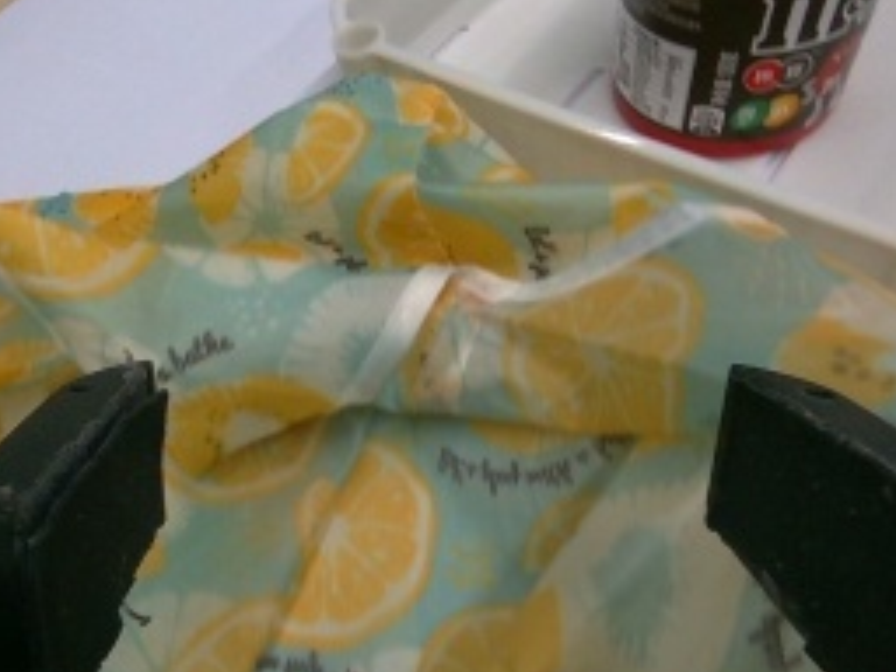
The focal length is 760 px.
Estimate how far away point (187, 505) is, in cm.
18.9
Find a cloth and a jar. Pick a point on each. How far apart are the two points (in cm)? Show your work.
Cloth: at (400, 519), depth ≈ 17.9 cm
Jar: at (750, 36), depth ≈ 18.5 cm
Difference in the image plane ≈ 14.5 cm
Depth difference = 18.5 - 17.9 = 0.6 cm
Straight-line distance = √(difference in the image plane² + depth difference²) = √(14.5² + 0.6²) = 14.5 cm
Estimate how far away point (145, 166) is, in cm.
27.5
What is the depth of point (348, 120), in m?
0.19
